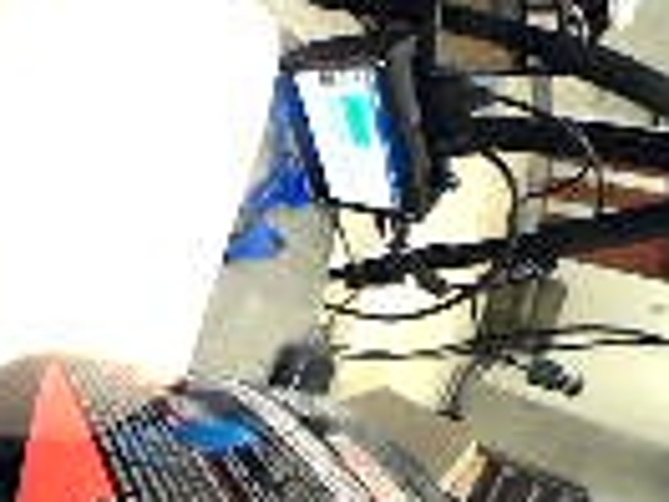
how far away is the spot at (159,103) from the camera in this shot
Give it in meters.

about 0.201 meters

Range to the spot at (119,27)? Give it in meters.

about 0.169 meters

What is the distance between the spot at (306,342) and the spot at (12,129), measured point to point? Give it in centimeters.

about 31.5 centimeters

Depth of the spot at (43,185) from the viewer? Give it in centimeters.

about 15.4 centimeters

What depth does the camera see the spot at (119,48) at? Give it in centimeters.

about 17.2 centimeters

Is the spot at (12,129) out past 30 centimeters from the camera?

no

